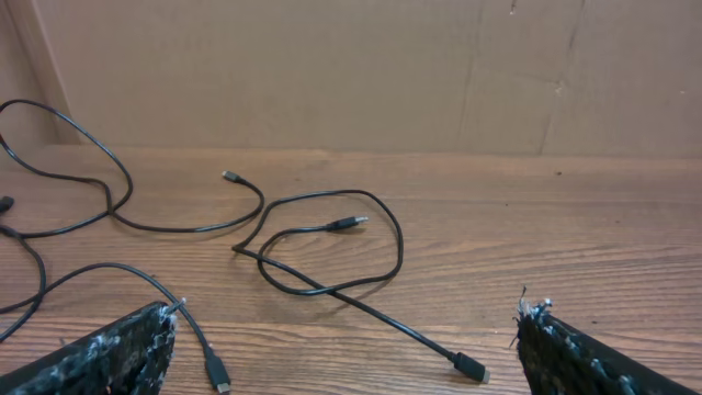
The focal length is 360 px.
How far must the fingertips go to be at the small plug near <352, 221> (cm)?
32.4 cm
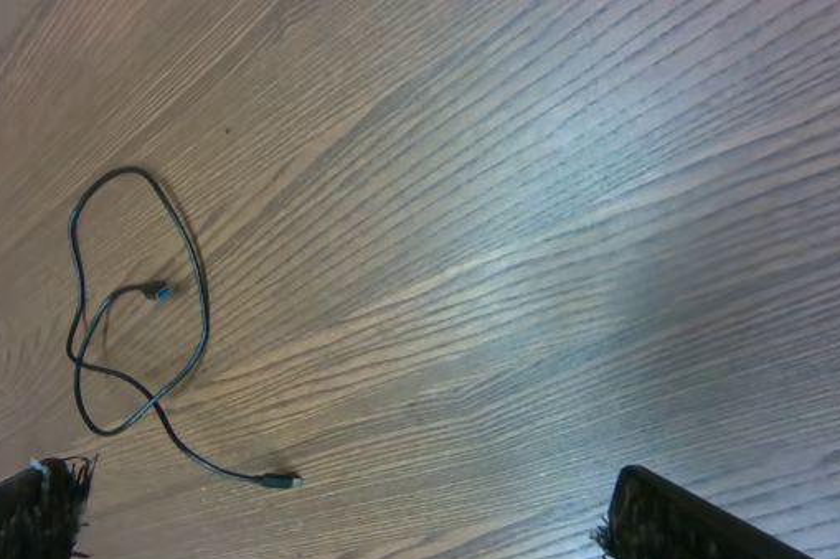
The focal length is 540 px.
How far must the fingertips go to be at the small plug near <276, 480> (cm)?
35.7 cm
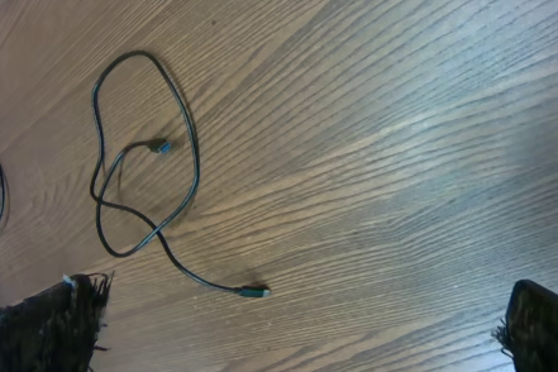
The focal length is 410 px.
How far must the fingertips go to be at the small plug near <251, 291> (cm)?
35.6 cm
